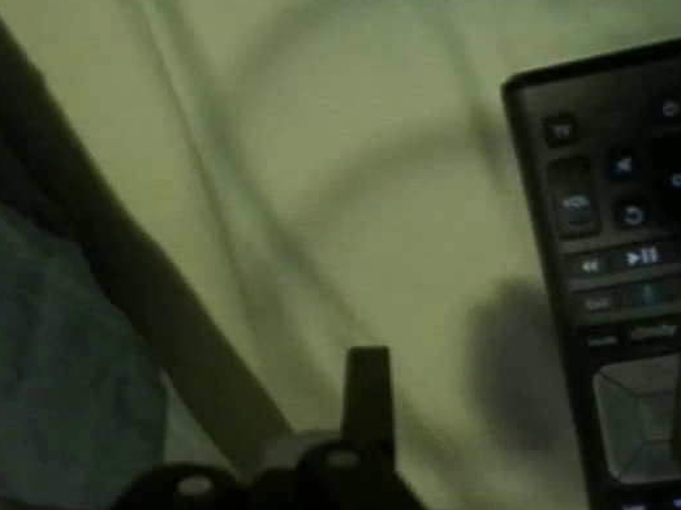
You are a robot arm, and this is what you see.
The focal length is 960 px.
Query: Check which of the surface at 51,416 and the surface at 503,485 is farther from the camera.
[A] the surface at 503,485
[B] the surface at 51,416
Result: [A] the surface at 503,485
Query: dist the surface at 51,416 to the surface at 304,111?
[A] 1.2 inches
[B] 2.3 inches
[C] 4.4 inches
[D] 0.6 inches
Result: [C] 4.4 inches
Query: Camera distance of the surface at 612,377?
[A] 20.7 inches
[B] 9.9 inches
Result: [B] 9.9 inches
Query: Not the pixel distance, the real one: how far is the surface at 336,256 from the surface at 612,377?
[A] 3.4 inches
[B] 6.8 inches
Result: [A] 3.4 inches
Query: the depth at the surface at 141,100?
[A] 11.6 inches
[B] 6.6 inches
Result: [A] 11.6 inches
